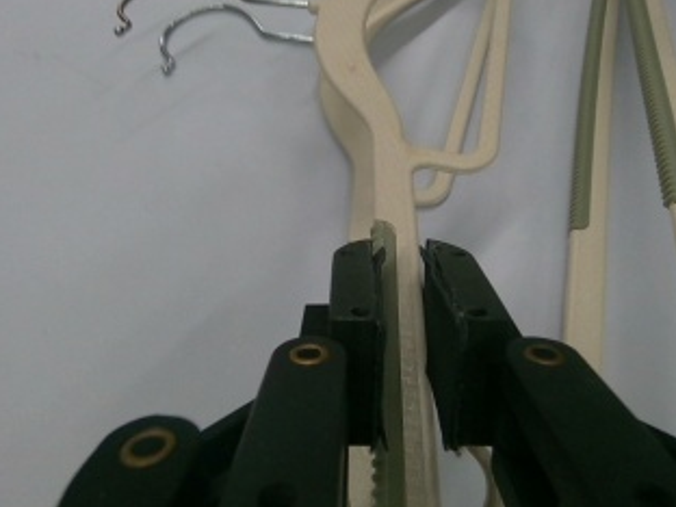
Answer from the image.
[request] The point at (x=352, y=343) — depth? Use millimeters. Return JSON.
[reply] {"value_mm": 78}
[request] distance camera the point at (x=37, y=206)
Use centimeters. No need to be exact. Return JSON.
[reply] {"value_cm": 18}
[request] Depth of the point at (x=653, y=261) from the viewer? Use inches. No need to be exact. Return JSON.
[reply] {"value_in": 6}
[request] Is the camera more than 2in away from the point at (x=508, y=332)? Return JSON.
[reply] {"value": true}
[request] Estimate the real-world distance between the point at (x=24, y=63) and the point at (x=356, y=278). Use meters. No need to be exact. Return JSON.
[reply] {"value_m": 0.23}
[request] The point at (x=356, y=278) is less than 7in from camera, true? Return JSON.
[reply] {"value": true}
